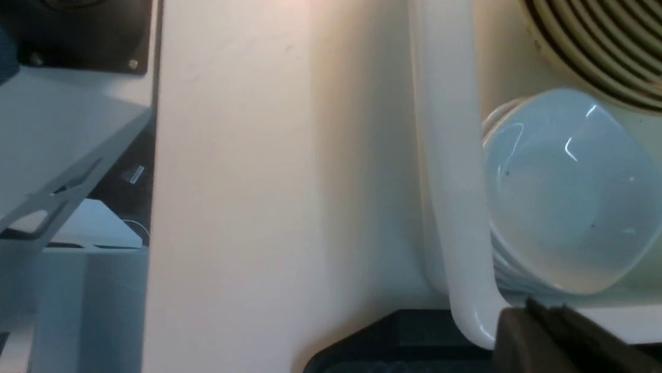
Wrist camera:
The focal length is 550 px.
Can you tell me which is farther away, the surface at x=462, y=42 or the surface at x=403, y=83? Tell me briefly.
Answer: The surface at x=403, y=83 is further.
Can you tell me which is farther away, the surface at x=536, y=52 or the surface at x=168, y=292? Tell me briefly.
Answer: The surface at x=536, y=52 is further.
Can you tell me which is farther away, the surface at x=401, y=7 or the surface at x=66, y=316? Tell me briefly.
Answer: The surface at x=66, y=316 is further.
What is the direct line distance between the surface at x=62, y=33 and the surface at x=403, y=83? Tell me briefly.
Answer: 0.262 m or so.
